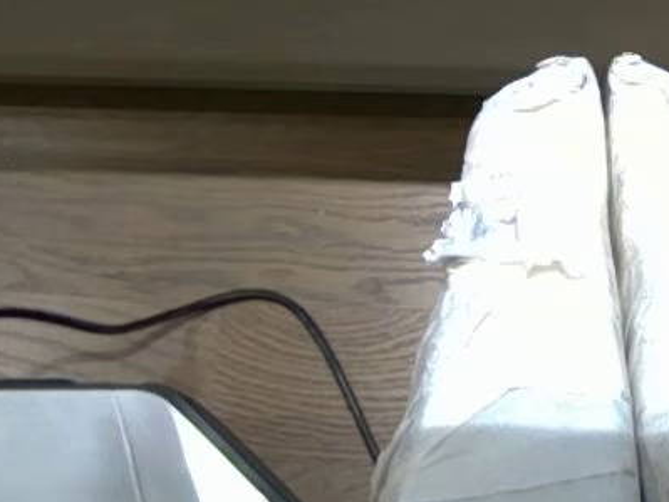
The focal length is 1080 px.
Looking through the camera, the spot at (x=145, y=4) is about seventy-two centimetres away.
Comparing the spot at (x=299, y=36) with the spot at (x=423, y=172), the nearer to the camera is the spot at (x=299, y=36).
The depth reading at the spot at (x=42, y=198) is ninety-seven centimetres.
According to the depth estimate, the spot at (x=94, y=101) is ninety-eight centimetres from the camera.
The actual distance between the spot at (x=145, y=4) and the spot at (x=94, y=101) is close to twenty-seven centimetres.
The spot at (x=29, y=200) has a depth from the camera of ninety-seven centimetres.
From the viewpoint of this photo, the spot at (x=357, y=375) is eighty-eight centimetres away.
